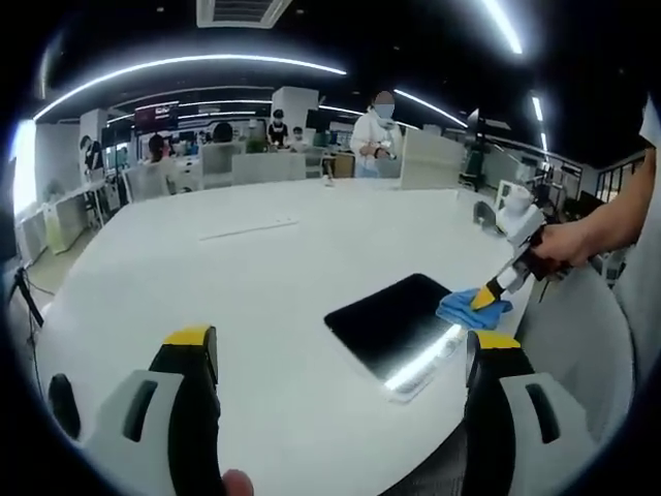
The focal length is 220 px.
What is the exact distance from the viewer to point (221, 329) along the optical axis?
0.286 metres

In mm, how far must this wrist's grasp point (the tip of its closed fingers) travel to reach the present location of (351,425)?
145

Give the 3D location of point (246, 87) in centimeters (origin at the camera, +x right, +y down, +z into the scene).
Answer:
(-214.4, -379.5, 376.4)

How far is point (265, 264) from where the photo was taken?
1.554 ft

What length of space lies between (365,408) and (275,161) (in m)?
1.317

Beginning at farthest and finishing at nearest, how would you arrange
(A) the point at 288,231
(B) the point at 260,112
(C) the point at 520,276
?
(B) the point at 260,112
(A) the point at 288,231
(C) the point at 520,276

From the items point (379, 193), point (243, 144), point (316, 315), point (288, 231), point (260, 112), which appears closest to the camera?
point (316, 315)

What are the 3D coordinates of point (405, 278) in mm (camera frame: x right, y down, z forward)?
(143, 62, 445)

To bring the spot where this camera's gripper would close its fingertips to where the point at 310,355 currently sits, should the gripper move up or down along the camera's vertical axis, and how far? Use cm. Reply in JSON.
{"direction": "down", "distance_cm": 9.0}

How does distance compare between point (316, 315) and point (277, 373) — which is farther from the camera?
point (316, 315)

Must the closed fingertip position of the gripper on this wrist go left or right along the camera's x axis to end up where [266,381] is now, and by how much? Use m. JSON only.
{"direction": "left", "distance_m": 0.082}

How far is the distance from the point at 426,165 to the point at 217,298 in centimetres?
141.0

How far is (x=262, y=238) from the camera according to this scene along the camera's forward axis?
606mm

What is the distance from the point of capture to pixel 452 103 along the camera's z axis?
3843 mm

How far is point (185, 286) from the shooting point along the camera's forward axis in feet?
1.204

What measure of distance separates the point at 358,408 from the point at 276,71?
540.8cm

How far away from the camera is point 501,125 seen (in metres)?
3.472

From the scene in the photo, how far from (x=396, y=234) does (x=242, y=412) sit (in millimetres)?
634

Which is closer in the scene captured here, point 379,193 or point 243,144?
point 379,193

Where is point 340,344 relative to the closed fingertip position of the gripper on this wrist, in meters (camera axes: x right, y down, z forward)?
(0.006, 0.081, 0.159)

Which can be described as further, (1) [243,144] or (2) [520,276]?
(1) [243,144]

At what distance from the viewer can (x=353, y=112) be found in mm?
4846

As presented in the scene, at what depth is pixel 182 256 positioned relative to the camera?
1.554 ft

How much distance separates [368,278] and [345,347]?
0.617ft

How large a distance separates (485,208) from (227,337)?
3.457 feet

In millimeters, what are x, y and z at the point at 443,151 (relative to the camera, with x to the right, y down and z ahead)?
(780, -719, 1363)

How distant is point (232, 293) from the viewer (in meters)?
0.366
